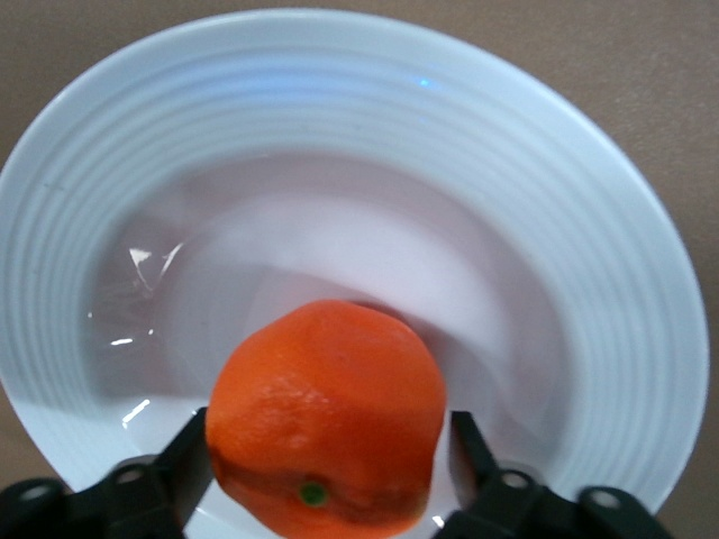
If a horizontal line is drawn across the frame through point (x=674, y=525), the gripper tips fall above it.
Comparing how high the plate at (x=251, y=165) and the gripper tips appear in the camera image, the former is higher.
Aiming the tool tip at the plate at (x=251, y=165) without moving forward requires 1 in to the left and 4 in up.
